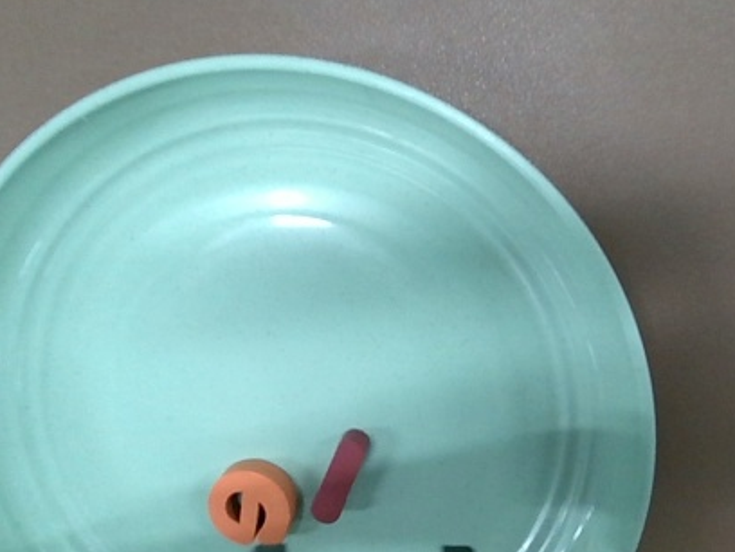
Along the camera's viewing axis, the spot at pixel <74, 302> is 0.20 meters out.
Measured from the camera, the spot at pixel <179, 228> is 0.20 meters away.
Comparing the spot at pixel <377, 323> with the spot at pixel <548, 211>, the object at greater depth is the spot at pixel <377, 323>.
Looking through the camera, the spot at pixel <226, 244> is about 0.20 meters away.
The distance separating the spot at pixel <224, 119> and the spot at pixel <179, 228> is roughly 0.03 meters.
